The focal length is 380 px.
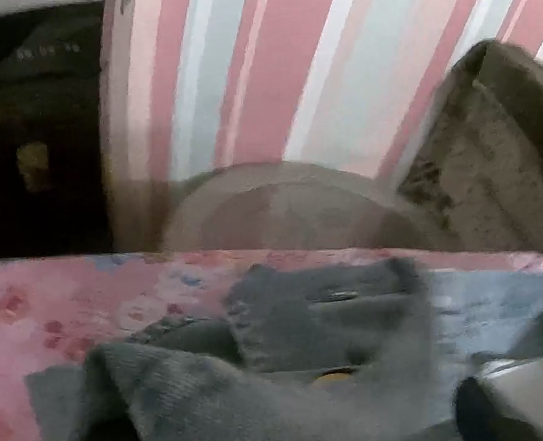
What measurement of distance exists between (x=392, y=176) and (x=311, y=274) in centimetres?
69.4

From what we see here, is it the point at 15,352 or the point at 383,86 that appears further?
the point at 383,86

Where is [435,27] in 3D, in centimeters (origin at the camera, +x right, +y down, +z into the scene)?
(31.0, -40.4, 64.2)

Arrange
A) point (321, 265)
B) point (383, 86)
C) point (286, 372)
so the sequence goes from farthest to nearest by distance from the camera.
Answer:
point (383, 86)
point (321, 265)
point (286, 372)

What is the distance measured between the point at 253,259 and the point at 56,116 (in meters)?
0.26

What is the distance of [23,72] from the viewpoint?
0.28 m

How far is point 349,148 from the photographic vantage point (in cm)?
83.1

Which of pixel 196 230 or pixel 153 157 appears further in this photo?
pixel 153 157

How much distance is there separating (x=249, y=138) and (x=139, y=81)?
0.829ft

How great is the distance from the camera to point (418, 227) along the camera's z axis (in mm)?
735

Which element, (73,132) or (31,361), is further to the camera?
(73,132)

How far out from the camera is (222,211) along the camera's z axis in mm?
664

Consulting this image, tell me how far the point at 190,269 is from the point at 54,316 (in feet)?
0.36

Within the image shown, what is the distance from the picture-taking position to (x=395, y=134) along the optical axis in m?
0.82

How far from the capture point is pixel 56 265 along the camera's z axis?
0.26 metres

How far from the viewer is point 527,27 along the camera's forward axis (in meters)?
0.64

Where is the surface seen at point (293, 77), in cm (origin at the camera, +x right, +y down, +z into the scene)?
(3.6, -27.6, 69.1)

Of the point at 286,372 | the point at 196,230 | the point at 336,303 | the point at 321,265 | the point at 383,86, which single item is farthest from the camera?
the point at 383,86

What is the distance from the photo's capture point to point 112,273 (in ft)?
0.88

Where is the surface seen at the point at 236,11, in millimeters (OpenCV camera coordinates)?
(-67, -362, 582)

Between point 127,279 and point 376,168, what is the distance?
0.74 meters

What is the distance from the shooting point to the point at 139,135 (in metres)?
0.71

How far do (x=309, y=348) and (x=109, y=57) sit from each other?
1.055ft
